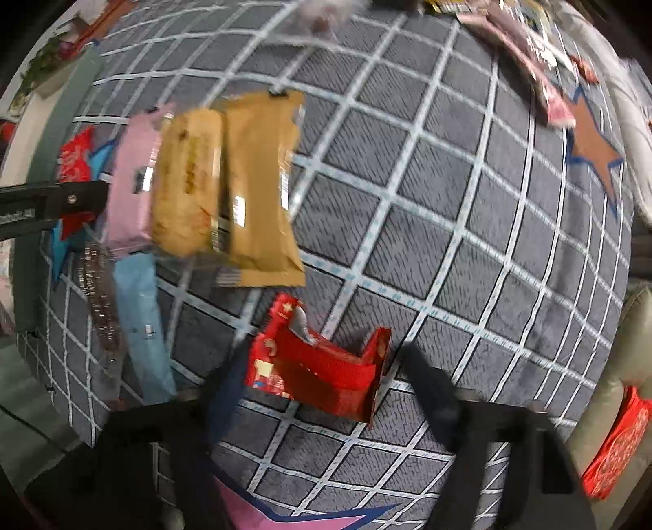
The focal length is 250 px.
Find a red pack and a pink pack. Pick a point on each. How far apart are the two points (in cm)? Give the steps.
Red pack: pixel (293, 361), depth ≈ 11.6 cm
Pink pack: pixel (127, 208), depth ≈ 10.2 cm
Difference across the image ≈ 12.0 cm
Depth difference = 11.6 − 10.2 = 1.4 cm
Distance = √(difference across the image² + depth difference²) = √(12.0² + 1.4²) = 12.1 cm
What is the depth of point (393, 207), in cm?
12.5
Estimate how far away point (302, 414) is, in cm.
13.2
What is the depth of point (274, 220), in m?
0.11
